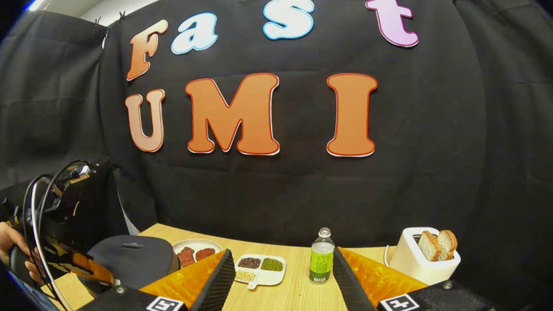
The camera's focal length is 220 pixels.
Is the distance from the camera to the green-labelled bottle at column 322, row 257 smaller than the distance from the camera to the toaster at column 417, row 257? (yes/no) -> No
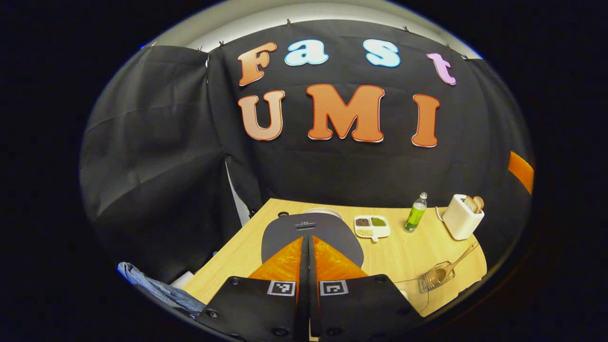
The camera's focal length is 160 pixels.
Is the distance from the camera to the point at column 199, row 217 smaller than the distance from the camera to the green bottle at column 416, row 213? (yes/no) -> No
